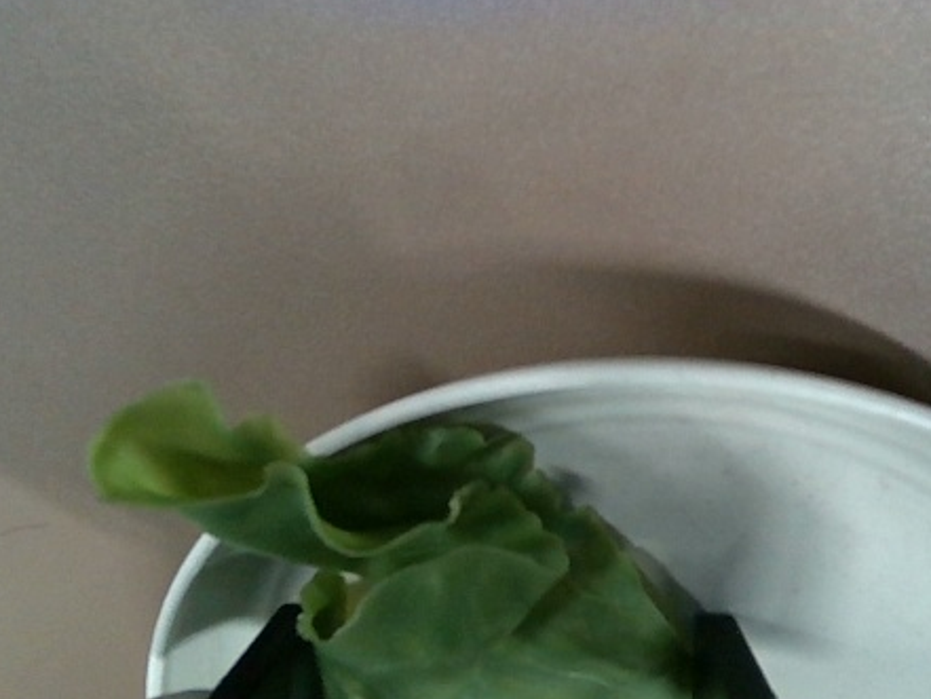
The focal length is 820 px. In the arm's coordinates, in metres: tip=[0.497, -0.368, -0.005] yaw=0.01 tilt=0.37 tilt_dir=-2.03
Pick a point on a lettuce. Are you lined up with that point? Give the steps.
Lettuce: pixel (469, 664)
Going straight down, the gripper lands at: (506, 664)
Error right in the image: about 0.002 m
Error up in the image: about 0.028 m
Image right, in the arm's axes = (cos(yaw), sin(yaw)) = (cos(0.01), sin(0.01)) = (1.000, 0.010)
Image up, in the arm's axes = (-sin(yaw), cos(yaw)) = (-0.010, 1.000)
Move = error right * image right + error up * image up = 0.002 * (1.000, 0.010) + 0.028 * (-0.010, 1.000) = (0.002, 0.028) m
Goal = tip + move = (0.497, -0.368) + (0.002, 0.028) = (0.499, -0.340) m
Length of the move = sqrt(0.002^2 + 0.028^2) = 0.028 m
Lined up (within 0.02 m)? 0.028 >= 0.02, so no
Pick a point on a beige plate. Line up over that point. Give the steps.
Beige plate: pixel (929, 537)
Going straight down, the gripper lands at: (506, 664)
Error right in the image: about 0.072 m
Error up in the image: about 0.042 m
Image right, in the arm's axes = (cos(yaw), sin(yaw)) = (cos(0.01), sin(0.01)) = (1.000, 0.010)
Image up, in the arm's axes = (-sin(yaw), cos(yaw)) = (-0.010, 1.000)
Move = error right * image right + error up * image up = 0.072 * (1.000, 0.010) + 0.042 * (-0.010, 1.000) = (0.072, 0.043) m
Goal = tip + move = (0.497, -0.368) + (0.072, 0.043) = (0.569, -0.325) m
Length of the move = sqrt(0.072^2 + 0.043^2) = 0.084 m
Lined up to begin with (within 0.02 m)? 0.084 >= 0.02, so no
